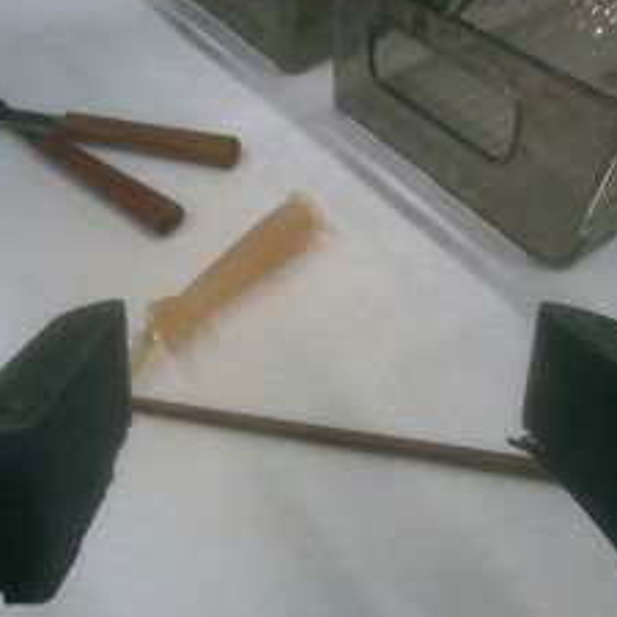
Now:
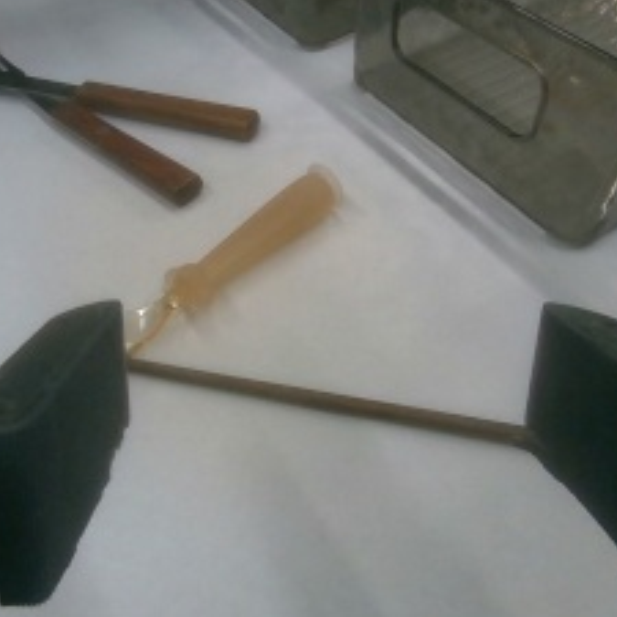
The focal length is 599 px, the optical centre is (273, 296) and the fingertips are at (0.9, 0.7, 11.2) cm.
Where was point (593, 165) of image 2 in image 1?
[570, 187]
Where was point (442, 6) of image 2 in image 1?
[416, 33]
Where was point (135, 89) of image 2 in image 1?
[116, 118]
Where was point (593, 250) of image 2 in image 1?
[574, 271]
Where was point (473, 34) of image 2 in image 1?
[446, 59]
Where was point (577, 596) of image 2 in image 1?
out of view
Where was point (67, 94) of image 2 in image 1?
[49, 125]
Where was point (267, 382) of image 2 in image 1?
[251, 415]
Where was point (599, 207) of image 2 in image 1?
[578, 228]
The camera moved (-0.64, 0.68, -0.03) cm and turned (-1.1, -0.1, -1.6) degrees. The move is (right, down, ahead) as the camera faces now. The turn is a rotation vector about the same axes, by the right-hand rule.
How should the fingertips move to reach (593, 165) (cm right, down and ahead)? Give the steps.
Same point in image 1: (570, 187)
Lens distortion: small
Without the rotation = (570, 187) rotated by (1.1, 0.1, 1.6) degrees = (575, 183)
Disparity in x = 575 − 593 = -18 px
Pixels from centre = 575 − 273 = 302 px
Depth = (focal length × move right − pixels from centre × move ahead) / disparity = (599 × (-0.64) − 302 × (-0.03)) / (-18) = (-383.36 − (-9.06)) / (-18) = -374.3 / (-18) = 20.8 cm
Right of the camera = (x − centre x) × depth / focal length = (593 − 273) × 20.8 / 599 = 11.1 cm
Down from the camera = (y − centre y) × depth / focal length = (165 − 296) × 20.8 / 599 = -4.5 cm
From the fingertips = (right, down, depth) − fingertips = (11.1, -4.5, 20.8) − (0.9, 0.7, 11.2) = (10.2, -5.2, 9.6) cm
Between the fingers? no
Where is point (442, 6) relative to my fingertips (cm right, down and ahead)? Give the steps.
Same point in image 1: (416, 33)
Lens distortion: small
Without the rotation = (416, 33) rotated by (1.1, 0.1, 1.6) degrees = (426, 23)
Disparity in y = 23 − 6 = 17 px
Pixels from centre = 23 − 296 = -273 px
Depth = (focal length × move down − pixels from centre × move ahead) / disparity = (599 × 0.68 − (-273) × (-0.03)) / 17 = (407.32 − 8.19) / 17 = 399.13 / 17 = 23.5 cm
Right of the camera = (x − centre x) × depth / focal length = (442 − 273) × 23.5 / 599 = 6.6 cm
Down from the camera = (y − centre y) × depth / focal length = (6 − 296) × 23.5 / 599 = -11.4 cm
From the fingertips = (right, down, depth) − fingertips = (6.6, -11.4, 23.5) − (0.9, 0.7, 11.2) = (5.7, -12.1, 12.3) cm
Between the fingers? no
